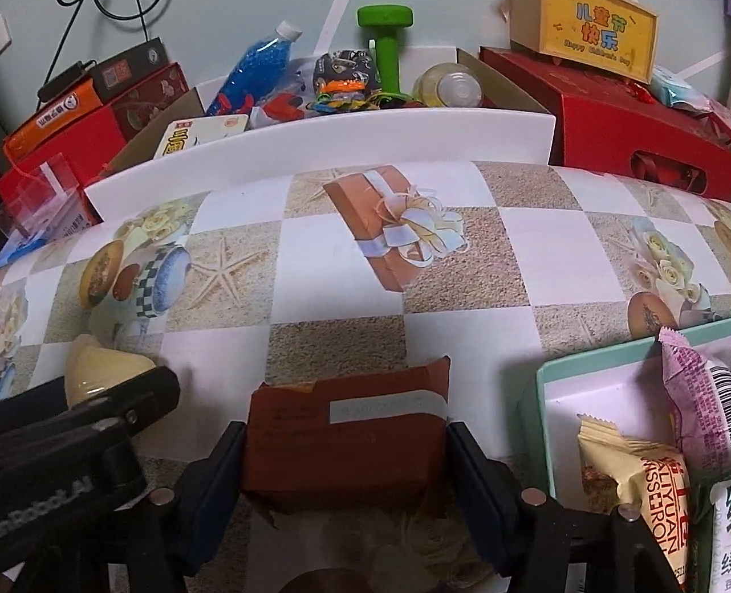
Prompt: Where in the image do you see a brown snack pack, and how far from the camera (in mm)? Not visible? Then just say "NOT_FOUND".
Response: 346,440, 95 millimetres

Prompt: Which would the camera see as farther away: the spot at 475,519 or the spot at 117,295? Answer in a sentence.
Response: The spot at 117,295 is further.

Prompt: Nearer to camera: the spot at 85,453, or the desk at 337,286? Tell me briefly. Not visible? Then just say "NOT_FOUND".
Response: The spot at 85,453, by the look of it.

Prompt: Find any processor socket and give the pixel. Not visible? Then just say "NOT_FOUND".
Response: NOT_FOUND

